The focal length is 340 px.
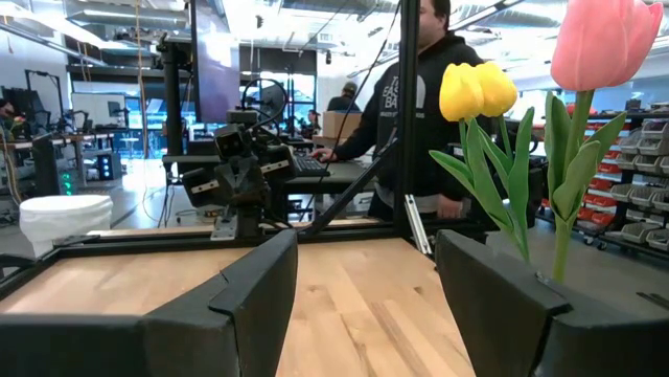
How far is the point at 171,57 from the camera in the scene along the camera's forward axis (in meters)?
1.200

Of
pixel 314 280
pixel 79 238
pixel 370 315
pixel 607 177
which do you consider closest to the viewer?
pixel 370 315

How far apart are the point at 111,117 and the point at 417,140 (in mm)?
5978

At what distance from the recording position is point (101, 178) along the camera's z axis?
5.201m

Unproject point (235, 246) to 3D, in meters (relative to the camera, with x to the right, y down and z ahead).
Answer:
(-0.226, 0.121, 0.753)

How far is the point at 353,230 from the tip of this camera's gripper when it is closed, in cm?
73.9

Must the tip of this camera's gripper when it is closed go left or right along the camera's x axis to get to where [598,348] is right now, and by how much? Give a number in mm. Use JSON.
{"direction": "right", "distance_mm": 27}

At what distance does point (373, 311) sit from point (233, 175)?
1.035 ft

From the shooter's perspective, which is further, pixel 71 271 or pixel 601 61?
pixel 71 271

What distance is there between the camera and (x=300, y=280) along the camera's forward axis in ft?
1.993

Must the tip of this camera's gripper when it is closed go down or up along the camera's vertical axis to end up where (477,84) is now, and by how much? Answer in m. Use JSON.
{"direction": "up", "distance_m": 0.106}

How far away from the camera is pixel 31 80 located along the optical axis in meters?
4.806

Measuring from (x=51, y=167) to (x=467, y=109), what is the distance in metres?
3.841

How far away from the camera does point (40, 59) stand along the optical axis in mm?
4969

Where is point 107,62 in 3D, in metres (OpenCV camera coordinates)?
(-3.709, -2.085, 5.400)

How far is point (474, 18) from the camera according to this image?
4512 millimetres

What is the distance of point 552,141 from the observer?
0.213 meters

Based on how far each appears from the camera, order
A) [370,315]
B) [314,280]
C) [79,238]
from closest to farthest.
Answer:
[370,315], [314,280], [79,238]

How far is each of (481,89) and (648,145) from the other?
11.883ft

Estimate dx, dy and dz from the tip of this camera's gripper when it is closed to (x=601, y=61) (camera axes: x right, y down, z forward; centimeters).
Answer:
(11.7, -8.2, 5.1)

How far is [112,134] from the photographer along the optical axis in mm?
5312

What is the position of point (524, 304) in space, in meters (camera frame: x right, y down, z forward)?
(0.036, 0.021, 0.064)

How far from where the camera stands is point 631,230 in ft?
9.819

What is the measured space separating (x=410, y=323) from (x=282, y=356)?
18.7 centimetres

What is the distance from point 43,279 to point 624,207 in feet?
13.666

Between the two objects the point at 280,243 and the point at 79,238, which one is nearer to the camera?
the point at 280,243

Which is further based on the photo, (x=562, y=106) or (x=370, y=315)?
(x=370, y=315)
